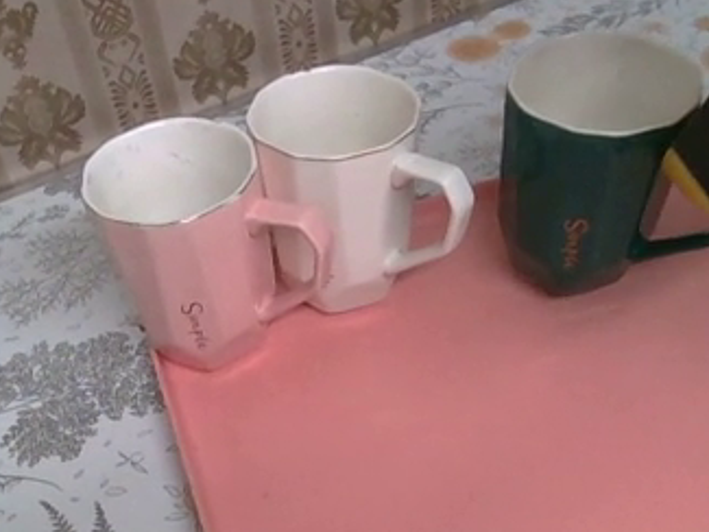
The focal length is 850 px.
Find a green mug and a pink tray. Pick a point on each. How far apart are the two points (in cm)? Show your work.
Green mug: at (577, 158), depth ≈ 37.3 cm
Pink tray: at (507, 465), depth ≈ 39.1 cm
Gap in the image plane ≈ 14.0 cm
Depth gap = 39.1 - 37.3 = 1.8 cm
Distance = √(gap in the image plane² + depth gap²) = √(14.0² + 1.8²) = 14.1 cm
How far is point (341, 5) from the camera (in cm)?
67.2
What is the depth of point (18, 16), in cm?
56.5
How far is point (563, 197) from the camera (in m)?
0.393
